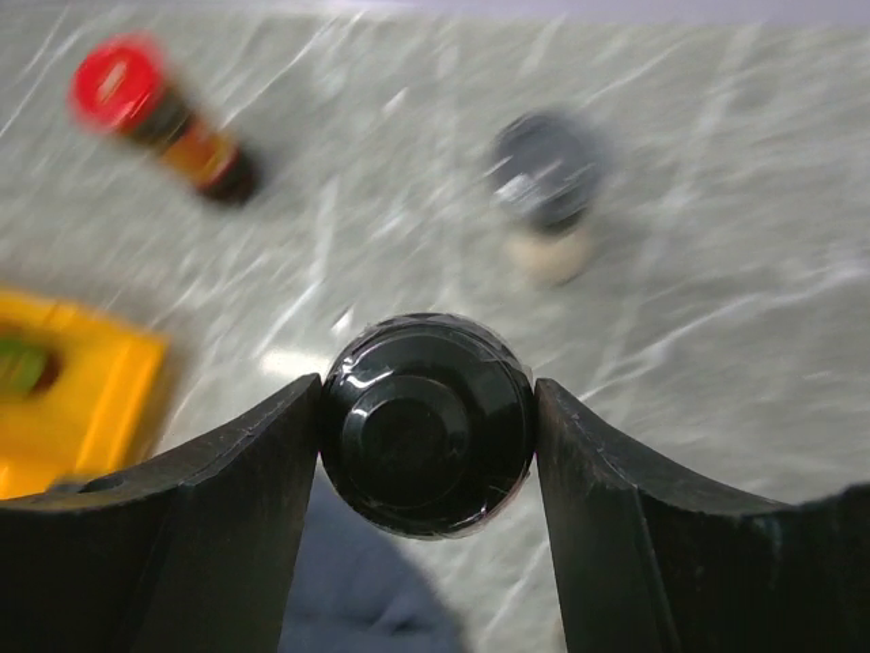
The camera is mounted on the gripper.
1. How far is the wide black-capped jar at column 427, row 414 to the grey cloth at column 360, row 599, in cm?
It comes to 29.5 centimetres.
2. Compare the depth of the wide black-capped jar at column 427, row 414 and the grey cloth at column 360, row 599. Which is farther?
The more distant is the grey cloth.
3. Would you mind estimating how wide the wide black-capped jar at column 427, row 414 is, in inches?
It's about 2.1 inches across.
